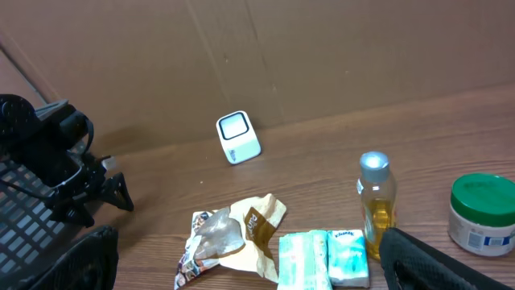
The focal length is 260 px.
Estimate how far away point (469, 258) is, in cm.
32.7
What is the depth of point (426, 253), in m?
0.072
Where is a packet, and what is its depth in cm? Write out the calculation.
Location: (346, 242)
Edge pixels: (329, 258), (366, 258)
Span in pixels = 366 − 329 = 37 px
True span ≈ 4.8 cm
Distance from the camera = focal length × true span / span in pixels = 260 × 4.8 / 37 = 33.7 cm
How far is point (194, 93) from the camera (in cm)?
78.1
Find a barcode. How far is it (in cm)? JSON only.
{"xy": [475, 238], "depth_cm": 31.2}
